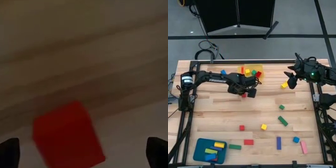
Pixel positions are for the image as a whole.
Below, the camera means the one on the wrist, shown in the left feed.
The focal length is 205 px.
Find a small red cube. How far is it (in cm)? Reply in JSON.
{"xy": [67, 139], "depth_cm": 9.9}
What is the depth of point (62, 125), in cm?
9.8
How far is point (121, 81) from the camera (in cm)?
12.6
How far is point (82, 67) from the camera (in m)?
0.120
